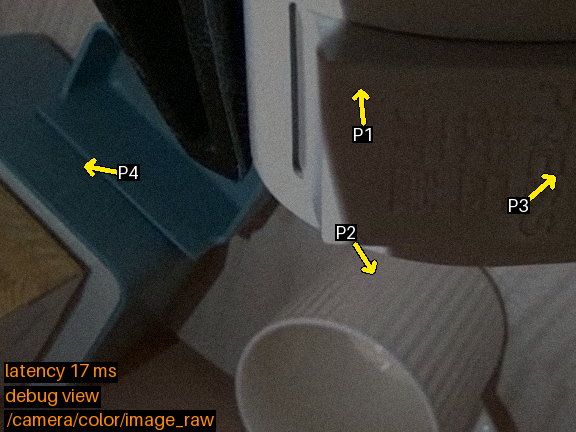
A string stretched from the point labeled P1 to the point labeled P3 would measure two centimetres.
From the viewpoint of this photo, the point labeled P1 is seven centimetres away.
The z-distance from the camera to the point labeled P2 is thirty-five centimetres.
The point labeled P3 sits seven centimetres from the camera.
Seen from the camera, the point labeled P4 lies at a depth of forty-one centimetres.
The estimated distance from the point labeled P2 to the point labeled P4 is sixteen centimetres.
